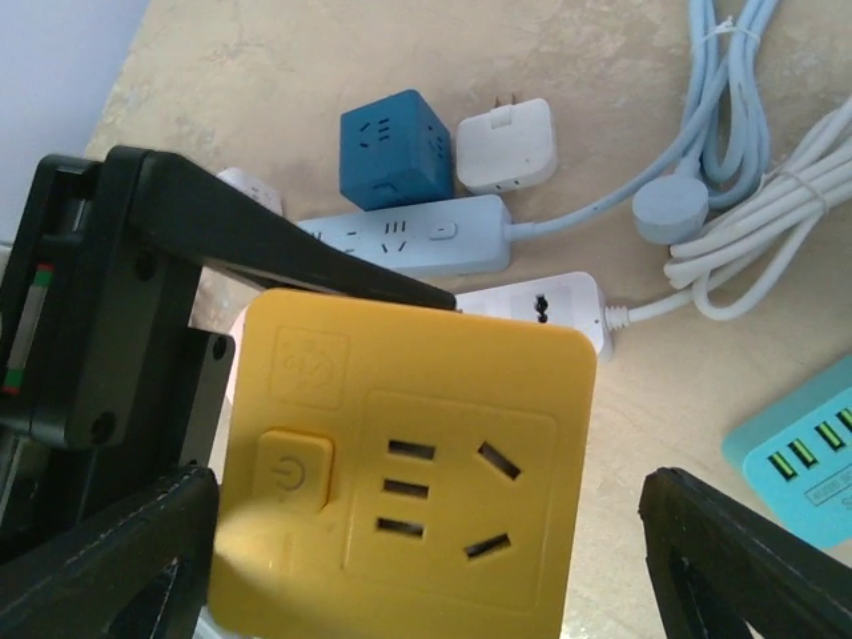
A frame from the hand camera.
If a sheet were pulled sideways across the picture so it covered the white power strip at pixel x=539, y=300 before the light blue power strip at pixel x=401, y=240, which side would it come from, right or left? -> Right
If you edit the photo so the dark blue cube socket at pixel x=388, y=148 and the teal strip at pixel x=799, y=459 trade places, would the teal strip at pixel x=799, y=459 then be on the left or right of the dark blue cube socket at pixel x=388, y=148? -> Left
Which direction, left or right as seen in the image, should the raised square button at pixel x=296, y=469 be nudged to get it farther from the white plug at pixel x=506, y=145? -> Left
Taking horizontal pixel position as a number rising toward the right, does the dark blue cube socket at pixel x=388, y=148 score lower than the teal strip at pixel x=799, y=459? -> Yes
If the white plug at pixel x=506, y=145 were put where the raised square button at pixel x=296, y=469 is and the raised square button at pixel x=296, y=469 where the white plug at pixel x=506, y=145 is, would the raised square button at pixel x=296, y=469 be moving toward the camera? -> No
